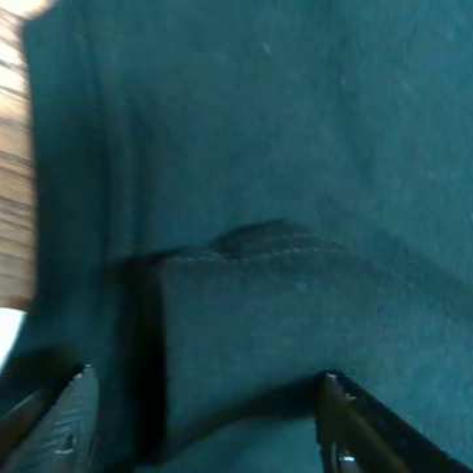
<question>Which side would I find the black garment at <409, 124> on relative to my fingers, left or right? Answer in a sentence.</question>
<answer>For alignment with the black garment at <409, 124>, the direction of travel is right.</answer>
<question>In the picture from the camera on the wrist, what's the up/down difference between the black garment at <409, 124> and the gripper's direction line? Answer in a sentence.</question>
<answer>The up/down offset of the black garment at <409, 124> from the tool axis, in the end effector's frame, is 5 cm up.</answer>
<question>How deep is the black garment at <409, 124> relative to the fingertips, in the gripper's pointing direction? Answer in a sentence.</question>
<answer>The fingertips would draw level with the black garment at <409, 124> after a forward move of 7 cm.</answer>
